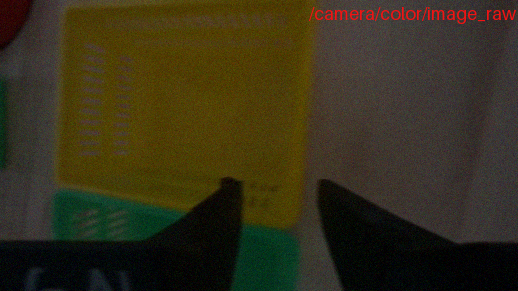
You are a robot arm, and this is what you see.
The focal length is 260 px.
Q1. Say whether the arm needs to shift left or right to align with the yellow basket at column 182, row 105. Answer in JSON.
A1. {"result": "left"}

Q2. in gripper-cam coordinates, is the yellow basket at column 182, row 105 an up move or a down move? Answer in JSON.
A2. {"result": "up"}

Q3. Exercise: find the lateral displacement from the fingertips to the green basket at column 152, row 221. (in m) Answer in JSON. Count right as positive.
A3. {"right_m": -0.097}

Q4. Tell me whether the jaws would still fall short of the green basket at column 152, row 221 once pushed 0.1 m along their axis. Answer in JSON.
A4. {"result": false}

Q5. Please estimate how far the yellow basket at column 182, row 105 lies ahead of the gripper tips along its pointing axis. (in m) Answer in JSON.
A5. {"result_m": 0.100}

